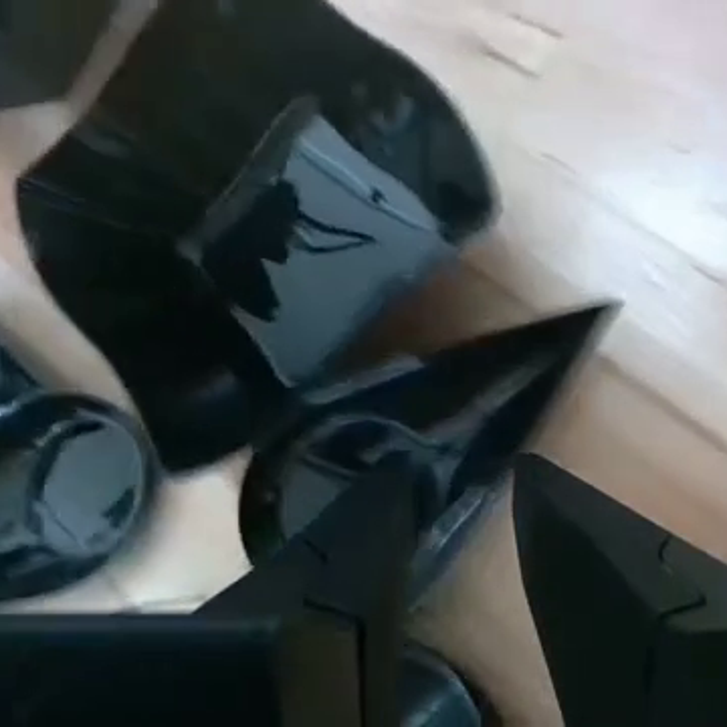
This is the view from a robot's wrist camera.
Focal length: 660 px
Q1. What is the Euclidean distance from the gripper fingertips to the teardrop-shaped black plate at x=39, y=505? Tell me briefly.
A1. From the fingertips, the distance to the teardrop-shaped black plate at x=39, y=505 comes to 126 mm.

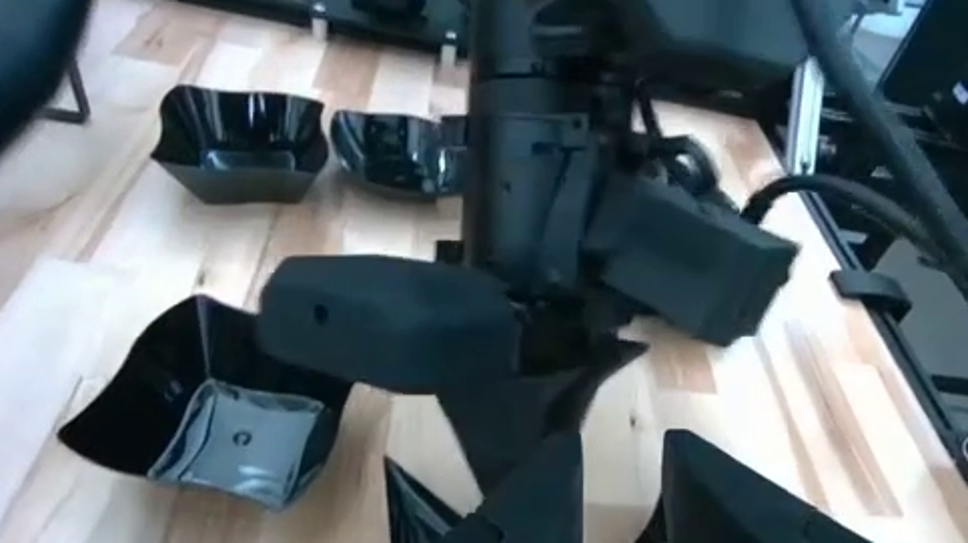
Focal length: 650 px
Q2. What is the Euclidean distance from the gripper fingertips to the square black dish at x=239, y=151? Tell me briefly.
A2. From the fingertips, the distance to the square black dish at x=239, y=151 comes to 396 mm.

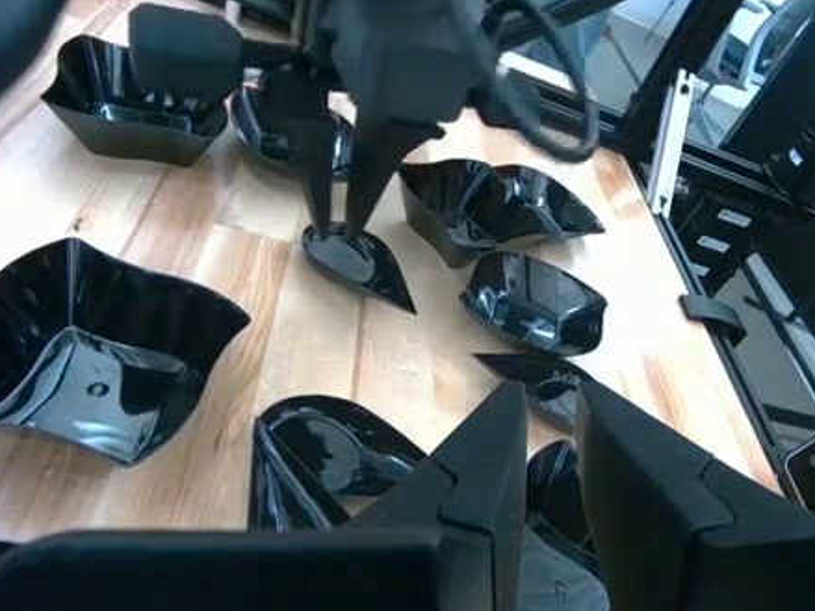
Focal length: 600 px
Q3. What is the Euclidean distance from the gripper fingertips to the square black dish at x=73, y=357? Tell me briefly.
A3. From the fingertips, the distance to the square black dish at x=73, y=357 comes to 239 mm.

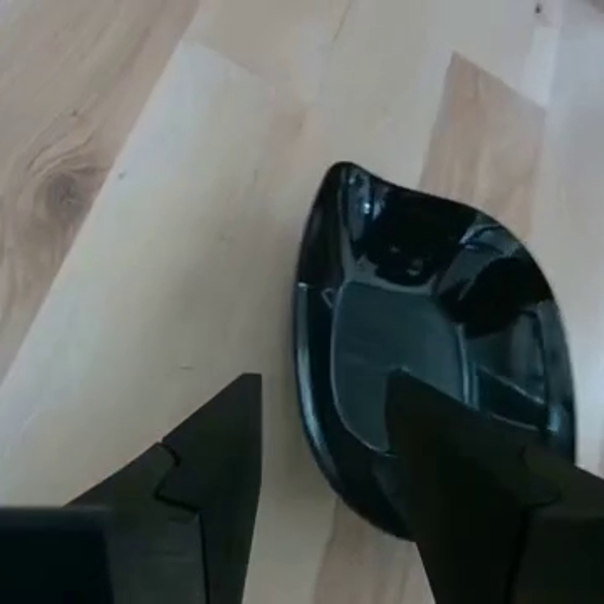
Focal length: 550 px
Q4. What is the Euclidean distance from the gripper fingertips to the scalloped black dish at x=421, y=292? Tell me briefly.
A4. From the fingertips, the distance to the scalloped black dish at x=421, y=292 comes to 61 mm.

